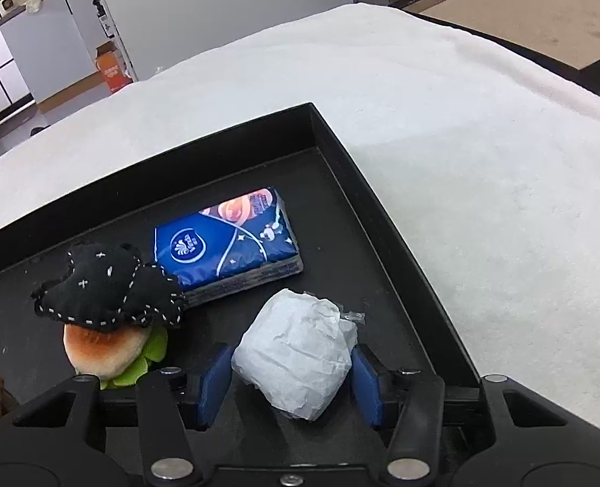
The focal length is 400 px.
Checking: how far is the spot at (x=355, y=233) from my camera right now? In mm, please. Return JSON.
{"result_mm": 200}
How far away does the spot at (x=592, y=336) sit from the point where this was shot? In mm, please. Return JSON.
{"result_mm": 133}
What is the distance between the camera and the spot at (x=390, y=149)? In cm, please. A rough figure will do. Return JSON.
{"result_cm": 25}
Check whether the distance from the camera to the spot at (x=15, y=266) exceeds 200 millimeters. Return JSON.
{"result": true}
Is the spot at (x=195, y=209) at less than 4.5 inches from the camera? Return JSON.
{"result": false}
